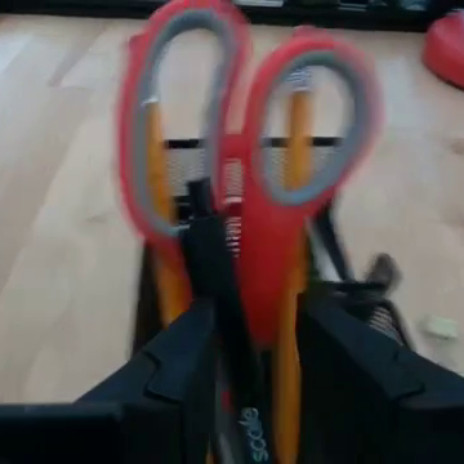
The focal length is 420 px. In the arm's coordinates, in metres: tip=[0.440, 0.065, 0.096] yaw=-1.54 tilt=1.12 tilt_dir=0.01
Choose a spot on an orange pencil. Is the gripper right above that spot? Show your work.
Orange pencil: pixel (165, 258)
Going straight down, the gripper lands at: (252, 309)
Gap right in the picture ≈ -0.022 m
Gap up in the picture ≈ 0.006 m
Picture right, in the arm's axes = (cos(yaw), sin(yaw)) = (cos(-1.54), sin(-1.54)) = (0.031, -1.000)
Picture up, in the arm's axes = (-sin(yaw), cos(yaw)) = (1.000, 0.031)
Move = gap right * picture right + gap up * picture up = -0.022 * (0.031, -1.000) + 0.006 * (1.000, 0.031) = (0.005, 0.022) m
New position = tip + move = (0.440, 0.065) + (0.005, 0.022) = (0.445, 0.087) m
Length of the move = sqrt(0.005^2 + 0.022^2) = 0.023 m
Lined up (within 0.02 m)? 0.023 >= 0.02, so no
